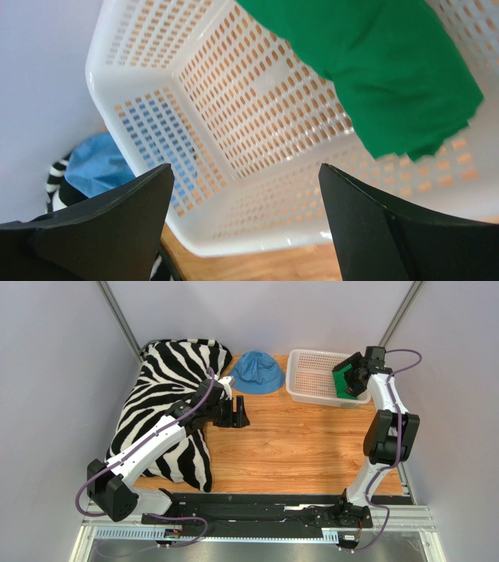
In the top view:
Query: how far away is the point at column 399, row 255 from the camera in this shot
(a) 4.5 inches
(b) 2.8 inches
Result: b
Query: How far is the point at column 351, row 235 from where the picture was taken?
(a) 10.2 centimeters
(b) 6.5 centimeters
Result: a
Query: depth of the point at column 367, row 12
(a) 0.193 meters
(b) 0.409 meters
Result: a
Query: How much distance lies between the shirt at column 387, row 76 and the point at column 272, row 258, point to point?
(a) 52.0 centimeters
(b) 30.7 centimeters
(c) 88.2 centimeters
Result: b
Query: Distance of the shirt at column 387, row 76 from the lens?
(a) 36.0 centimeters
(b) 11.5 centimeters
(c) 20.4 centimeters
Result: c
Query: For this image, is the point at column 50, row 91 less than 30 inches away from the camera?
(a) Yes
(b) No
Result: a
